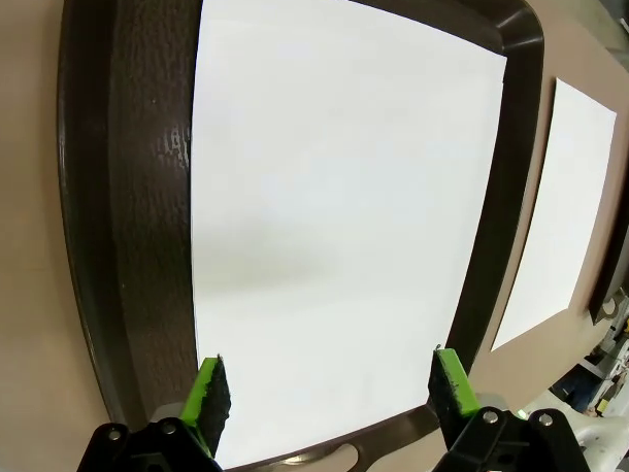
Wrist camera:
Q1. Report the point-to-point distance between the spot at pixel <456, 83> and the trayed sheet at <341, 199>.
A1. Around 0.110m.

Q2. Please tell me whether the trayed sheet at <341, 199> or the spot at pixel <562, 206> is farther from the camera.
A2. The spot at pixel <562, 206>.

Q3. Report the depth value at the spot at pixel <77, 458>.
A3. Around 0.185m.

